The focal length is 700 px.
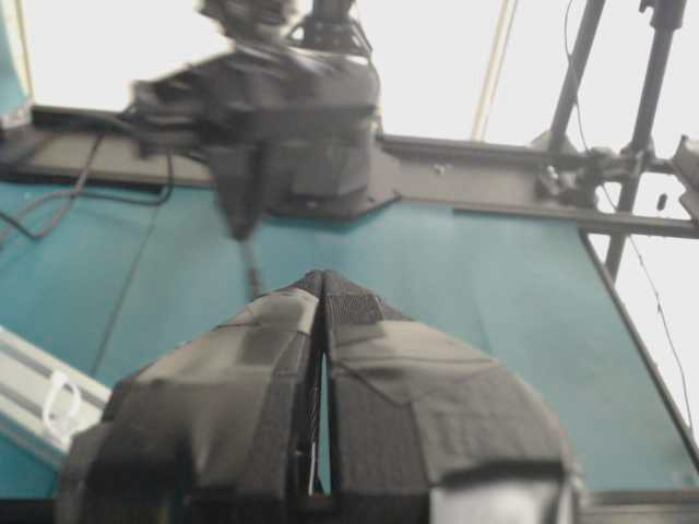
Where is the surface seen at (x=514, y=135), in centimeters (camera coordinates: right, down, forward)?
(38.9, -26.4, 151.8)

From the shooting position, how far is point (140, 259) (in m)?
0.699

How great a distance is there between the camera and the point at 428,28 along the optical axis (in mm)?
1390

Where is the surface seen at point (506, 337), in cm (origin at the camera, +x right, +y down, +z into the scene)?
(16.0, 7.7, 65.7)

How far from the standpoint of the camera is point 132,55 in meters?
1.433

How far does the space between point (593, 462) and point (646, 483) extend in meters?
0.040

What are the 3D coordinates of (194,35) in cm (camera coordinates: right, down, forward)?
(-28.7, -44.9, 140.9)

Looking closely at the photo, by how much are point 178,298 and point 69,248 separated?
0.146 meters

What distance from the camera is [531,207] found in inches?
33.80

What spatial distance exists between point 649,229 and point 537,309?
0.255 m

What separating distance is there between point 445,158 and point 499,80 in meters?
0.568

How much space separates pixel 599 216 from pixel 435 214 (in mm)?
207

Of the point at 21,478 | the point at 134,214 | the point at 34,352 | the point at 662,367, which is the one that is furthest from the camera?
the point at 134,214

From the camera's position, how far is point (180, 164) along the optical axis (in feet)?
2.877

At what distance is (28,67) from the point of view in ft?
4.772

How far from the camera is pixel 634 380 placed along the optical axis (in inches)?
24.70

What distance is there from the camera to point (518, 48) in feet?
4.654

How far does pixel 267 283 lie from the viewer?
26.89 inches

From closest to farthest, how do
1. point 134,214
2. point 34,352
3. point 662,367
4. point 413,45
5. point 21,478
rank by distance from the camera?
point 21,478 → point 34,352 → point 662,367 → point 134,214 → point 413,45

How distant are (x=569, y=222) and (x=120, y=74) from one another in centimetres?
101.1

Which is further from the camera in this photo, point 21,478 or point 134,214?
point 134,214

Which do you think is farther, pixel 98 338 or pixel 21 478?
pixel 98 338

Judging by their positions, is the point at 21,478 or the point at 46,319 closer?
the point at 21,478
